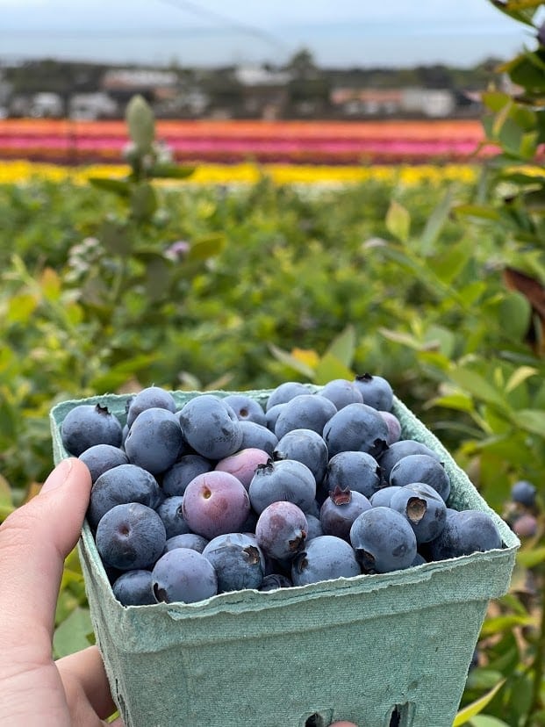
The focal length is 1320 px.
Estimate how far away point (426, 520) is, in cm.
46.9
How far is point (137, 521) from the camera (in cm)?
46.6
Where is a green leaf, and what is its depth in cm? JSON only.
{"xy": [436, 222], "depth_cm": 79.2}
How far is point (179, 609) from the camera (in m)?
0.440
